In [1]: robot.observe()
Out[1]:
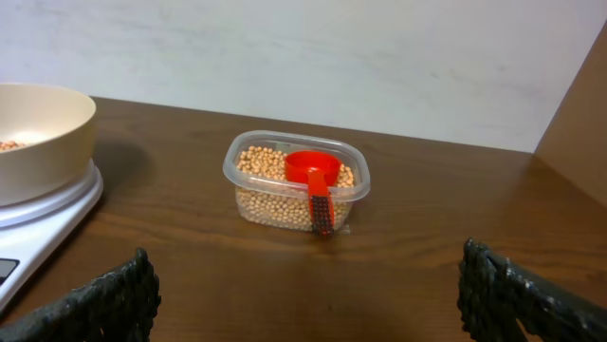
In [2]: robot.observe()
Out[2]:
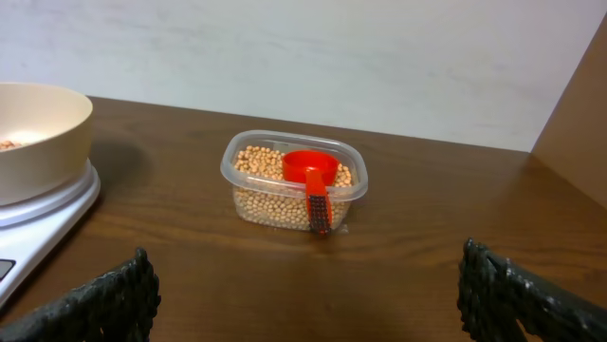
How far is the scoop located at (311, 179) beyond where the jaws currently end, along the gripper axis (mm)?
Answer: 208 millimeters
